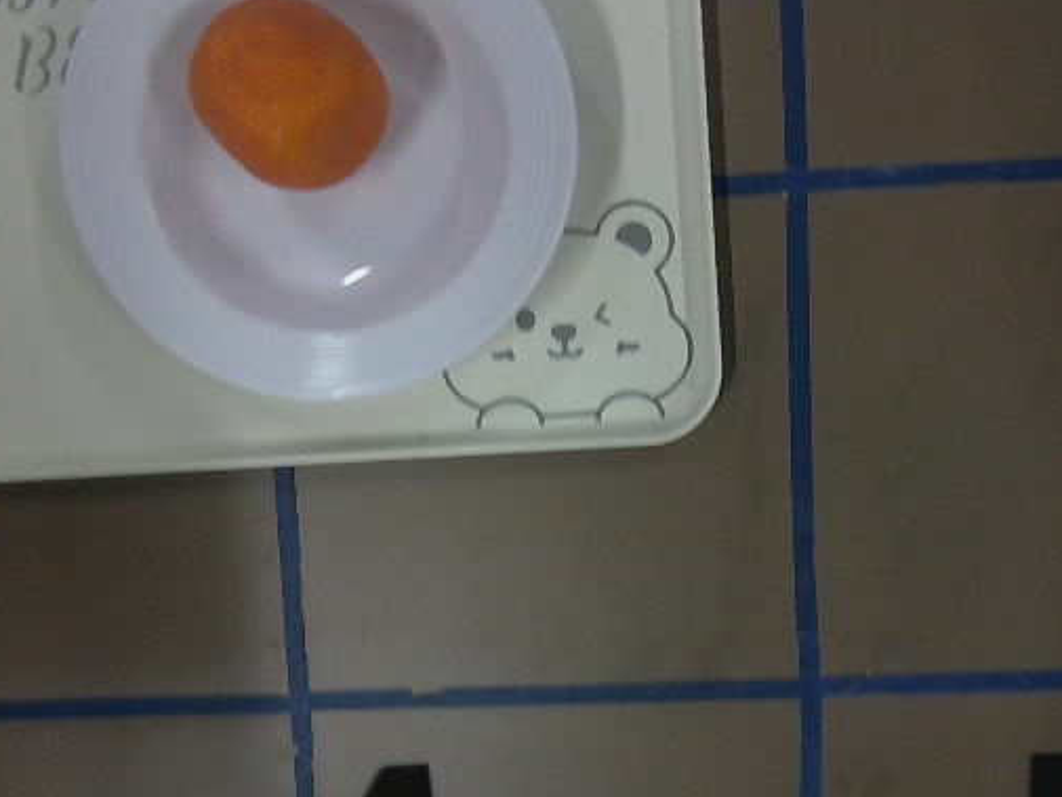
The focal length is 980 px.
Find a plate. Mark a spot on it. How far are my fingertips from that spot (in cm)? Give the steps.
Where the fingertips would meet: at (724, 781), depth ≈ 16.0 cm
Plate: at (356, 287), depth ≈ 44.6 cm
Forward = object depth − fingertip depth = 44.6 − 16.0 = 28.6 cm
Right of the fingertips ≈ -14.6 cm
Down from the fingertips ≈ -12.2 cm
Total distance = √(forward² + right² + down²) = √(28.6² + (-14.6)² + (-12.2)²) = 34.4 cm
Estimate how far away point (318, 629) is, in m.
0.46
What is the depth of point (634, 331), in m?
0.45
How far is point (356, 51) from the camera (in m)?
0.41
